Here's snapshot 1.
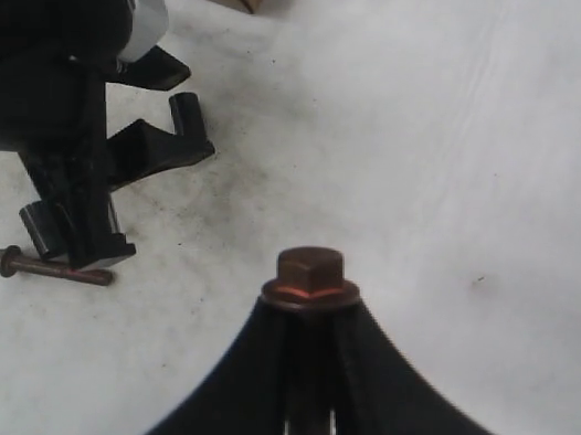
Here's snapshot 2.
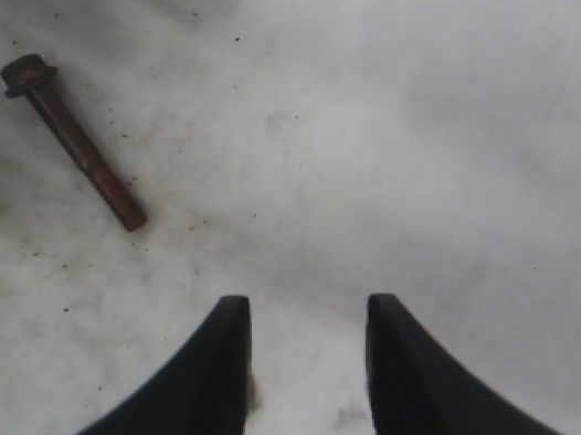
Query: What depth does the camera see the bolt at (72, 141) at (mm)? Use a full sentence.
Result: In this image, the depth of the bolt at (72, 141) is roughly 208 millimetres.
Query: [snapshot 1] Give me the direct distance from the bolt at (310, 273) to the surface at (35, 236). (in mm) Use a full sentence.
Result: The distance from the bolt at (310, 273) to the surface at (35, 236) is 288 millimetres.
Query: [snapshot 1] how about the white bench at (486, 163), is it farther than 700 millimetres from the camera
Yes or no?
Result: no
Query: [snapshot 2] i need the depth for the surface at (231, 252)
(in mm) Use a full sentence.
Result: Looking through the camera, the surface at (231, 252) is about 230 millimetres away.
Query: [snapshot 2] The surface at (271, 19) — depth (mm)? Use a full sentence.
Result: The estimated depth of the surface at (271, 19) from the camera is 210 millimetres.
